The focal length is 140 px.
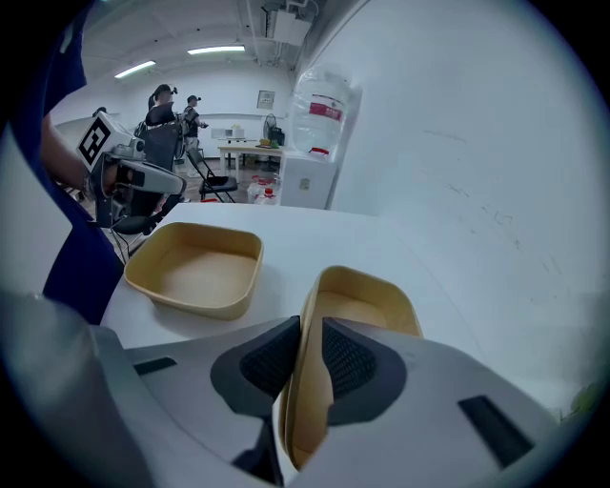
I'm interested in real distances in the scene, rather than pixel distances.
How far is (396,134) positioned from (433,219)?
313 millimetres

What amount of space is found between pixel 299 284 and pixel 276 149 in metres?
2.086

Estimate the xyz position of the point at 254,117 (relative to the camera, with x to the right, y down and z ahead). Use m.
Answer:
(-1.407, -3.464, 2.984)

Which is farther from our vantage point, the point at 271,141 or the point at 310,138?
the point at 271,141

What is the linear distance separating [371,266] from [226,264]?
10.02 inches

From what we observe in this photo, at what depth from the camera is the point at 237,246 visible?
202 millimetres

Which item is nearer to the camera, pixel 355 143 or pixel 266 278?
pixel 266 278

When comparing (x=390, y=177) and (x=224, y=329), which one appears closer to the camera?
(x=224, y=329)

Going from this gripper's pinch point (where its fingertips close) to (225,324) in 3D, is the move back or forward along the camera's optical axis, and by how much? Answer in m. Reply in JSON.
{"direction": "forward", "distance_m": 0.032}

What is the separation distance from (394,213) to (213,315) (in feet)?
1.637

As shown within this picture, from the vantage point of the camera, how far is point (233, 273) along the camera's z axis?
0.186m

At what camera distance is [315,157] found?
2.366ft

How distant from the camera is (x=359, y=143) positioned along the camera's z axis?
0.553 metres

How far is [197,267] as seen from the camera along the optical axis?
17.7 cm

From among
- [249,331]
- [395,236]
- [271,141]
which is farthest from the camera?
[271,141]

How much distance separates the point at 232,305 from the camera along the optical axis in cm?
11.7

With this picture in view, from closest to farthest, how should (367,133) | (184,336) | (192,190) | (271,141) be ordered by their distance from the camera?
(184,336)
(367,133)
(271,141)
(192,190)

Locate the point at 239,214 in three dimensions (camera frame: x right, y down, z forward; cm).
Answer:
(-15.2, -7.1, 30.3)

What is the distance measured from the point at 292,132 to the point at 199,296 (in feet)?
2.975

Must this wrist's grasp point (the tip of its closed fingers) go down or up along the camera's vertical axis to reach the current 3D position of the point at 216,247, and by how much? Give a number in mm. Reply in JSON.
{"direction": "up", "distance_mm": 51}

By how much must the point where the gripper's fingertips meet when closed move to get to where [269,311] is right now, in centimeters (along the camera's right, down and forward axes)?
(-3.9, 2.6, 5.8)

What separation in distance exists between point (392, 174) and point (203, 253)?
546mm

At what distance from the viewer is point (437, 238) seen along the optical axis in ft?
0.903

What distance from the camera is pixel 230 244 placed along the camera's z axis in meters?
0.200

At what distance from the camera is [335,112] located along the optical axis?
571mm

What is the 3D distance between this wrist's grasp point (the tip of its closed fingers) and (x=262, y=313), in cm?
7.6

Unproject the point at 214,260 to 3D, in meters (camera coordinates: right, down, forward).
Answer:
(-0.137, 0.022, 0.192)
